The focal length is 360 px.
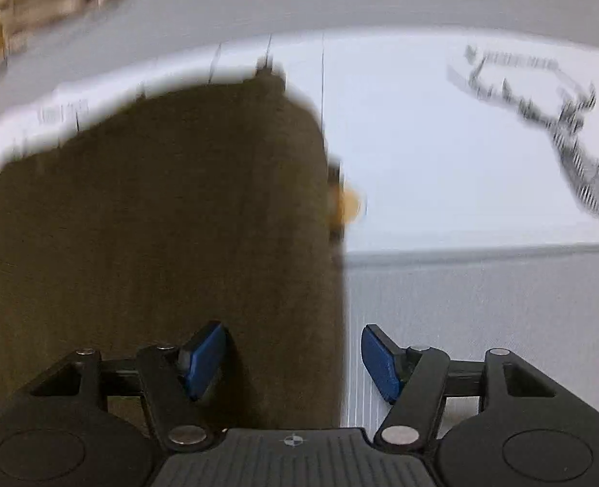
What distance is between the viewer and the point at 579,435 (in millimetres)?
47

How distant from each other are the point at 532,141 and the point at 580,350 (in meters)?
0.194

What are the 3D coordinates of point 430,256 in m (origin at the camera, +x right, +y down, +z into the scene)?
(0.089, 0.009, 0.234)

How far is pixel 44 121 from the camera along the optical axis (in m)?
0.449

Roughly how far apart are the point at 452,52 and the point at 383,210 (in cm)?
25.3

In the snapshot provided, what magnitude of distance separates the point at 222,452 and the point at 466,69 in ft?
1.364

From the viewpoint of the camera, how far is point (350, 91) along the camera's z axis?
13.35 inches

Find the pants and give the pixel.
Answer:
[153,236]

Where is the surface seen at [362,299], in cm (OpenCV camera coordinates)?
(4.0, 3.5, 22.5)

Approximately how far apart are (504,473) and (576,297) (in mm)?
228

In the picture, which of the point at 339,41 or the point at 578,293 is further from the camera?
the point at 339,41

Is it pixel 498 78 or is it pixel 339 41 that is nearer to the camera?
pixel 498 78

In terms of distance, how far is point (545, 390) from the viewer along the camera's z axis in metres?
0.070

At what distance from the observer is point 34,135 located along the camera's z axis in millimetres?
436

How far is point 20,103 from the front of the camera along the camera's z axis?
0.524 meters

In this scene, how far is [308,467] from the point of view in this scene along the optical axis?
0.171ft

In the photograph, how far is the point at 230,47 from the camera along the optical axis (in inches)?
16.93

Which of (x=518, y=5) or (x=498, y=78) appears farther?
(x=518, y=5)
